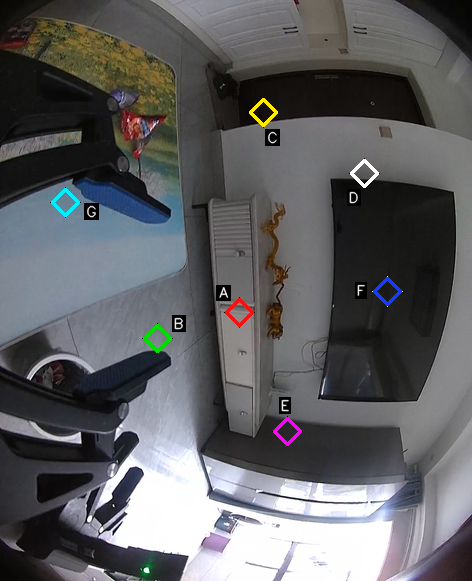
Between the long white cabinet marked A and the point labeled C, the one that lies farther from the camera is the point labeled C.
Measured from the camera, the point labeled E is 163cm away.
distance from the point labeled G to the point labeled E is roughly 211cm
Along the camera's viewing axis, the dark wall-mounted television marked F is 112cm out.
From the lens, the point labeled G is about 24cm away.
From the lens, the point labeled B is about 110cm away.
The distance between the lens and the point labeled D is 106cm.
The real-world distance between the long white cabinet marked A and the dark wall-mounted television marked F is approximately 96cm.
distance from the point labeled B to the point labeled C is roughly 225cm
